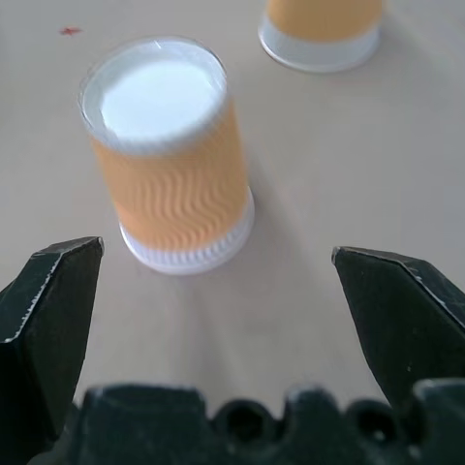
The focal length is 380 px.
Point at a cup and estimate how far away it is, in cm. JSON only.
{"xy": [155, 104], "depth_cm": 13.9}
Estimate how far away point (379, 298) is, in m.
0.082
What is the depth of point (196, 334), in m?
0.174
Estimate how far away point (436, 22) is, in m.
0.249
